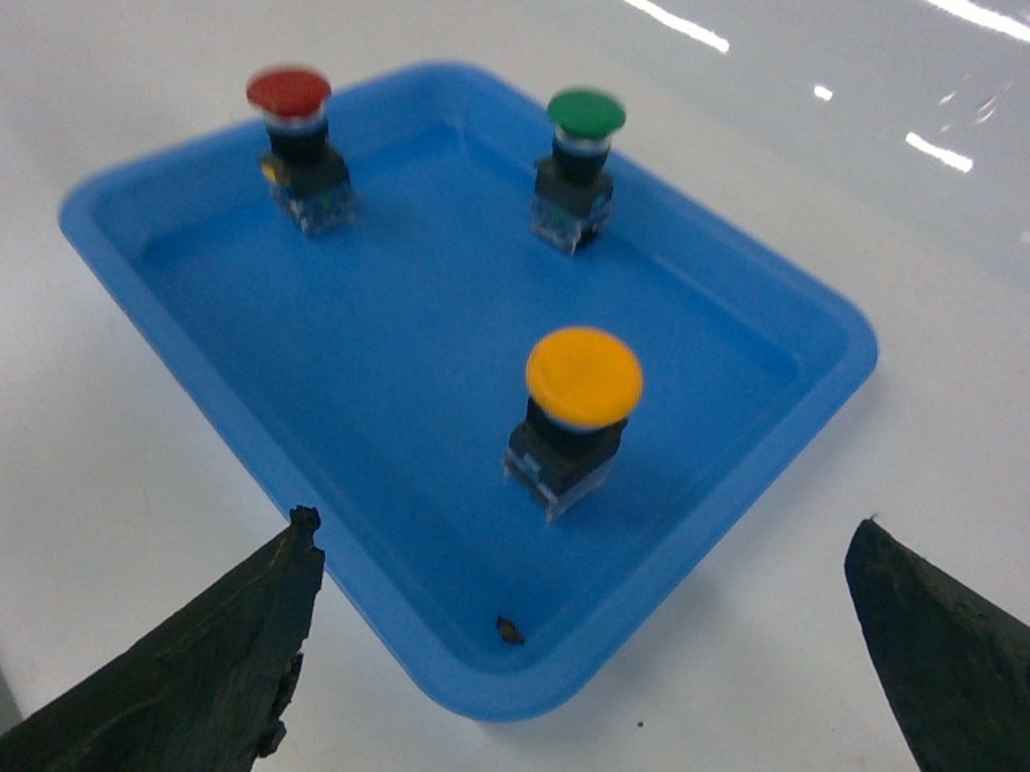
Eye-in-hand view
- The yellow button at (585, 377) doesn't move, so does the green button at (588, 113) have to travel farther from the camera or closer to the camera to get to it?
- Closer.
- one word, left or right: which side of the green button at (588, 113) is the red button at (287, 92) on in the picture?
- Left.
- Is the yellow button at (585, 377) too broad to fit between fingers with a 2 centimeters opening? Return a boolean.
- True
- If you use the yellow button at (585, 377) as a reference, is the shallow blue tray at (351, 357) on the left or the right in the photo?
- Left.
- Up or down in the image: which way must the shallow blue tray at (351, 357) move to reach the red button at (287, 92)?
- Up.
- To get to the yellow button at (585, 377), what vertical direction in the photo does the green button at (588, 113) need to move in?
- Down.
